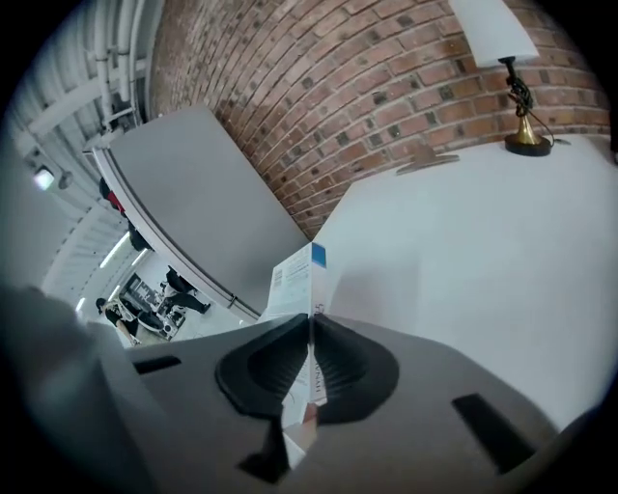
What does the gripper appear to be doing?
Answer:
It seems to be grasping or handling a small white box with a blue end above a white surface.
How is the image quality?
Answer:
Fisheye-distorted, dark at the corners and slightly soft.
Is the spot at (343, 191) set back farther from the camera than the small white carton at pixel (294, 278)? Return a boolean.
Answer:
True
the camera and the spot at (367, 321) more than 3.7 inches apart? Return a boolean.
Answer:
True
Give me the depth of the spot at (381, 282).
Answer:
Approximately 7.3 inches
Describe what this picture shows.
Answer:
A fisheye view from a gripper shows a white and blue box at its black fingers, with a white tabletop, a lamp, a brick wall, a grey panel and people in the background.
